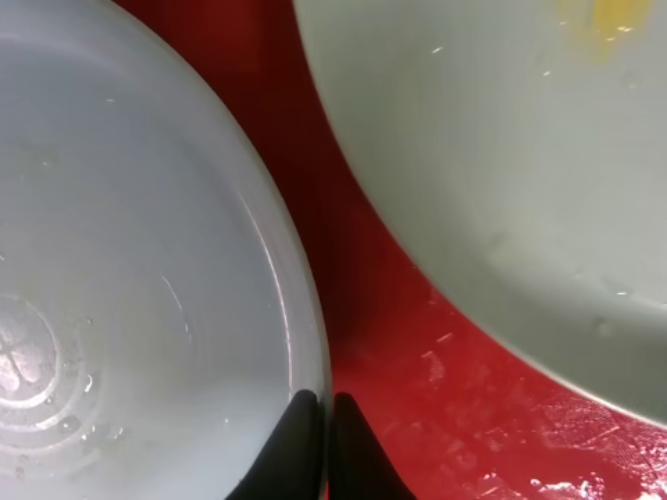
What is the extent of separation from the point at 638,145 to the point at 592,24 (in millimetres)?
25

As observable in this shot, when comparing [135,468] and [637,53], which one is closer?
[637,53]

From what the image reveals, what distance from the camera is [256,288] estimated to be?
105 millimetres

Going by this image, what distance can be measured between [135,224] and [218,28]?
0.050 m

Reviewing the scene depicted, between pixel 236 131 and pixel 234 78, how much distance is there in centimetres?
1.5

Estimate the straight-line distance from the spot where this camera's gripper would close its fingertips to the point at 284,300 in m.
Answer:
0.026

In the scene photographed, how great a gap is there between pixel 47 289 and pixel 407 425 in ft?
0.323

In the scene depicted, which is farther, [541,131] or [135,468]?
[135,468]

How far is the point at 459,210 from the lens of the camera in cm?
9.5

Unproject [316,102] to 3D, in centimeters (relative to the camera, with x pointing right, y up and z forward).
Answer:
(-0.4, 3.4, 10.4)

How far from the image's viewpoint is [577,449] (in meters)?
0.105

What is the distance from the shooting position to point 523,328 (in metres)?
0.089

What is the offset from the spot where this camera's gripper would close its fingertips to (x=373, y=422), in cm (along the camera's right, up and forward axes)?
(1.2, -0.9, 1.8)

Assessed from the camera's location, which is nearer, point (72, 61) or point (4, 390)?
point (72, 61)

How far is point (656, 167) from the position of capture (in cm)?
9.0

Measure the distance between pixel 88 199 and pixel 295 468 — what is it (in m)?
0.082

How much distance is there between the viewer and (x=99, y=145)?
0.104m

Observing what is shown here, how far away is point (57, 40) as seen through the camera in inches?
3.88

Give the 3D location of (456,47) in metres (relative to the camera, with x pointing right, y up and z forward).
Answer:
(0.025, 0.040, 0.090)

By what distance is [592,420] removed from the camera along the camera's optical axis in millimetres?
103

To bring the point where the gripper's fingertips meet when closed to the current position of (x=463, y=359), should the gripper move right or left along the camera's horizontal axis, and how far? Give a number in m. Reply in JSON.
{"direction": "right", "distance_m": 0.033}

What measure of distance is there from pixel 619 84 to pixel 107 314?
0.127 m

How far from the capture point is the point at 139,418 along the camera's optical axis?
0.119 metres

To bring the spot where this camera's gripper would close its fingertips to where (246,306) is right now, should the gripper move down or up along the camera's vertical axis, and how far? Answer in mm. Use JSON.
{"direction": "up", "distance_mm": 21}

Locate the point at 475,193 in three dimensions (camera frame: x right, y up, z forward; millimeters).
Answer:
(30, 12, 95)
